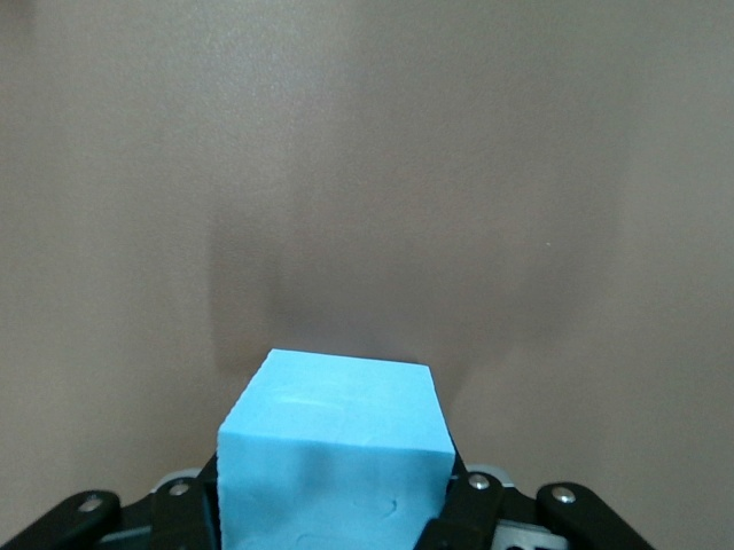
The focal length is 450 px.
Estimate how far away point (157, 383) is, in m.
0.168
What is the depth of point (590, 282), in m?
0.168
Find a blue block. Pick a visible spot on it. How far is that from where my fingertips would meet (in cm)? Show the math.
Where the fingertips would meet: pixel (340, 438), depth ≈ 16.4 cm
Blue block: pixel (335, 449), depth ≈ 11.1 cm
Ahead = object depth - fingertip depth = 11.1 - 16.4 = -5.3 cm
Right of the fingertips ≈ 0.2 cm
Down from the fingertips ≈ -1.6 cm
Straight-line distance = sqrt(ahead^2 + right^2 + down^2) = sqrt((-5.3)^2 + 0.2^2 + (-1.6)^2) = 5.5 cm
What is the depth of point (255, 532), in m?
0.113
